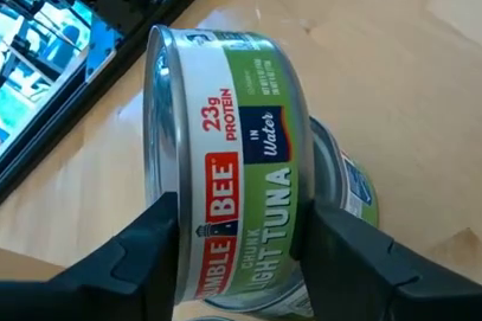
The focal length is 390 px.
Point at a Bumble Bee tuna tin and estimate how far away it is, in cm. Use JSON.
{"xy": [226, 119], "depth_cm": 8.7}
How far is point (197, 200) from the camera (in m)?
0.09
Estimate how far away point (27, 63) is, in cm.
196.2
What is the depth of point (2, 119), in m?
3.03
